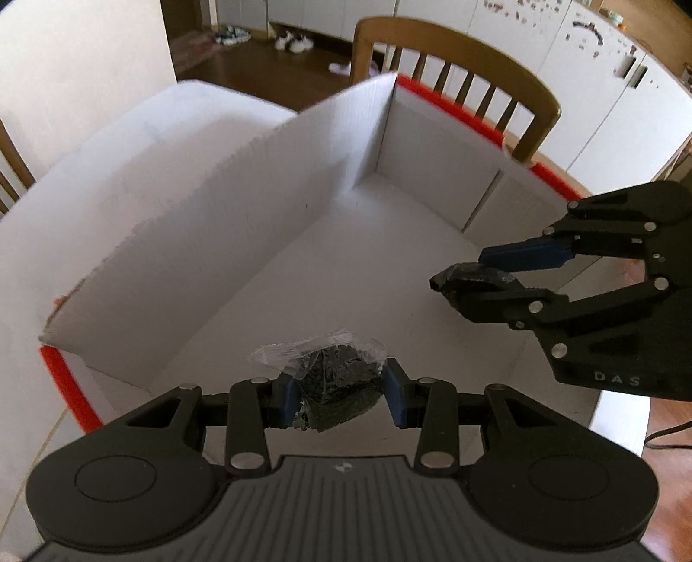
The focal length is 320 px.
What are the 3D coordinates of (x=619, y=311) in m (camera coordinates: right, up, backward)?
(0.110, -0.010, -0.094)

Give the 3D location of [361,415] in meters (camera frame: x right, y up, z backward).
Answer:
(0.013, -0.084, -0.202)

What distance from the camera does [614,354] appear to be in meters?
0.087

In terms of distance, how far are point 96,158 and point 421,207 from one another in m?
0.378

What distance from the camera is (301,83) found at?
1.634m

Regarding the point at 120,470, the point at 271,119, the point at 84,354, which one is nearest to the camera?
the point at 120,470

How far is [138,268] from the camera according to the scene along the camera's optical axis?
133mm

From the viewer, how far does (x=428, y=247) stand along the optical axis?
265mm

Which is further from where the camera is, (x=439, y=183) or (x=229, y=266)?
(x=439, y=183)

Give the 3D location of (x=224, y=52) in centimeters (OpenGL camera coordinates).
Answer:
(-87.4, 175.0, -181.1)

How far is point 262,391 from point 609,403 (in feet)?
1.039

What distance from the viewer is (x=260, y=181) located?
0.571 ft

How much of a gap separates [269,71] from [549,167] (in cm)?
181.0

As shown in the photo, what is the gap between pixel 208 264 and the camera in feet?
0.593

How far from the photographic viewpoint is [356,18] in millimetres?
1434

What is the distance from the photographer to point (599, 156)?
121.6cm

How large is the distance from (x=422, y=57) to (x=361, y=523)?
75.7 cm

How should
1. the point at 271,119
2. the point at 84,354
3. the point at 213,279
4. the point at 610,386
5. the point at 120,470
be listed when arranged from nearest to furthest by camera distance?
the point at 120,470
the point at 610,386
the point at 84,354
the point at 213,279
the point at 271,119

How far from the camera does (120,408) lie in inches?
5.01

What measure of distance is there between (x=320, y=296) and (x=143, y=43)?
1.118m

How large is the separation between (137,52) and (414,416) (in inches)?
47.95

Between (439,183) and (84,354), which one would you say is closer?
(84,354)

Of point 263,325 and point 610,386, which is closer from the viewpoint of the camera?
point 610,386
